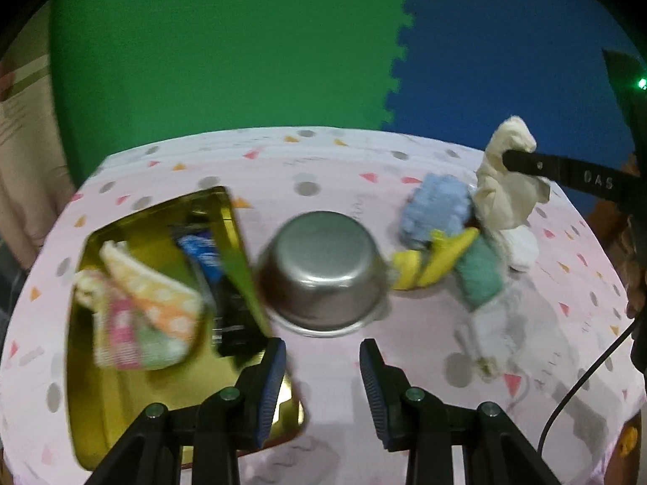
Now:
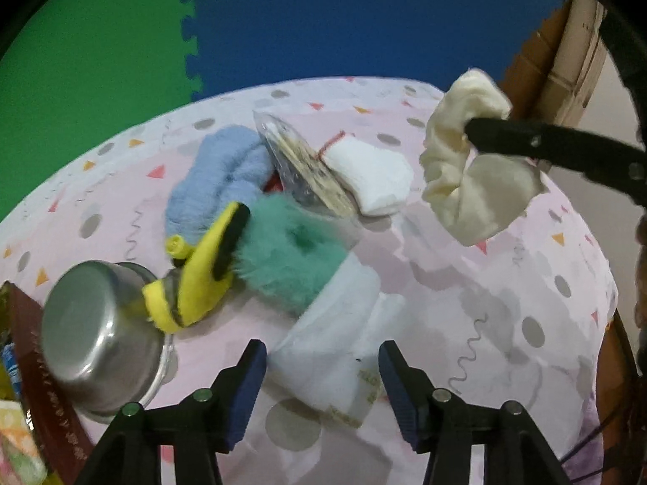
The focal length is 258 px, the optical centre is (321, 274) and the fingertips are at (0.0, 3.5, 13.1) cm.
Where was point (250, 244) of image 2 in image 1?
[471, 254]
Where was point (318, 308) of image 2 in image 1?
[486, 307]
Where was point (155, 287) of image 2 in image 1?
[412, 254]
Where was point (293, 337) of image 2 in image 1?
[472, 317]
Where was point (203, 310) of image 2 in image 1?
[431, 281]
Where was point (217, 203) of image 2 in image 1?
[446, 223]
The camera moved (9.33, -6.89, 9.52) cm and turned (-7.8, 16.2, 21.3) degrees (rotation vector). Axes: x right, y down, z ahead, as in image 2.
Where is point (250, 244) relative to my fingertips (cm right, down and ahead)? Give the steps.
Match in image 1: (471, 254)
Lens distortion: too large to triangulate
Depth ≈ 13.1 cm
Right of the camera = (x − centre x) × depth ÷ focal length = (250 − 321) × 13.1 ÷ 258 = -3.6 cm
Down from the camera = (y − centre y) × depth ÷ focal length = (244 − 274) × 13.1 ÷ 258 = -1.5 cm
Offset = (right, down, depth) − fingertips = (-3.6, -1.5, 13.1) − (0.0, 3.5, 13.1) = (-3.6, -5.0, 0.0) cm
Would closing now pinch that exact spot? no
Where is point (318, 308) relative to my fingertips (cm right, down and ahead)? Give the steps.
Match in image 1: (486, 307)
Lens distortion: too large to triangulate
Depth ≈ 12.9 cm
Right of the camera = (x − centre x) × depth ÷ focal length = (318 − 321) × 12.9 ÷ 258 = -0.2 cm
Down from the camera = (y − centre y) × depth ÷ focal length = (308 − 274) × 12.9 ÷ 258 = 1.7 cm
Offset = (right, down, depth) − fingertips = (-0.2, 1.7, 12.9) − (0.0, 3.5, 13.1) = (-0.2, -1.8, -0.2) cm
Would closing now pinch that exact spot? maybe
